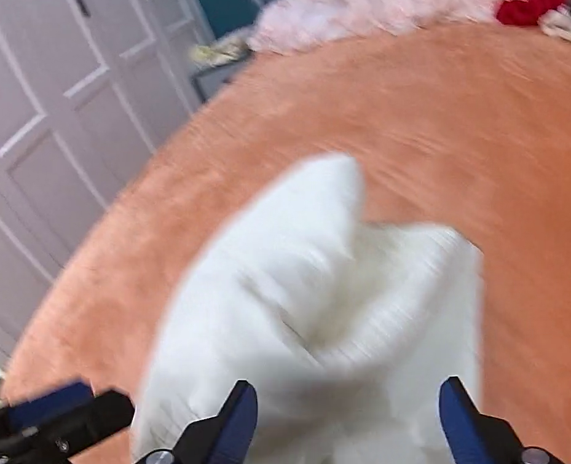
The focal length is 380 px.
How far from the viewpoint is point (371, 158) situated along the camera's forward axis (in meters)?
0.56

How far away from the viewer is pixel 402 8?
1171 mm

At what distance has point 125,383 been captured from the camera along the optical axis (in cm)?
39.8

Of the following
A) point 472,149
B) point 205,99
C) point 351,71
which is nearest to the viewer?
point 472,149

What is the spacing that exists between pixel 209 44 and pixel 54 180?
131.5 cm

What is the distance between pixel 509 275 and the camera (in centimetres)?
30.8

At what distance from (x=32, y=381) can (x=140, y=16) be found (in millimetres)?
1816

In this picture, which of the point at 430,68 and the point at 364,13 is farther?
the point at 364,13

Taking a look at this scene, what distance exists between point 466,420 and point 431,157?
47.6 cm

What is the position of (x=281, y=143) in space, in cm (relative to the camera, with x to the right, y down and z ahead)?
(-1.0, -17.0, 71.9)

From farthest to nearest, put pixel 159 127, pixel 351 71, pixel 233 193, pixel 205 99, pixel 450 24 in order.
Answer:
pixel 205 99 → pixel 159 127 → pixel 450 24 → pixel 351 71 → pixel 233 193

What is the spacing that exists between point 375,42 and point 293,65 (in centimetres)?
28.4

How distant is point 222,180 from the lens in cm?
68.6

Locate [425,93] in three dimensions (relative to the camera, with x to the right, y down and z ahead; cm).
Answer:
(26.6, -28.6, 68.6)

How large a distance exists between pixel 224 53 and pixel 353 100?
4.661 ft

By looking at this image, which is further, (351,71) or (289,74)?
(289,74)

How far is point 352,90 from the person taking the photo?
82.3 centimetres

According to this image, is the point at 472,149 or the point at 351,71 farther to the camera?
the point at 351,71

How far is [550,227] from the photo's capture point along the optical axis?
12.95 inches

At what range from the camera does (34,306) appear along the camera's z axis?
3.781 ft

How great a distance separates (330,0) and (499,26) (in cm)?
65.7

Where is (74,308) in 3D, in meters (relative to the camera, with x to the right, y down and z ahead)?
(-0.369, 0.115, 0.574)

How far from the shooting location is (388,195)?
1.555 feet
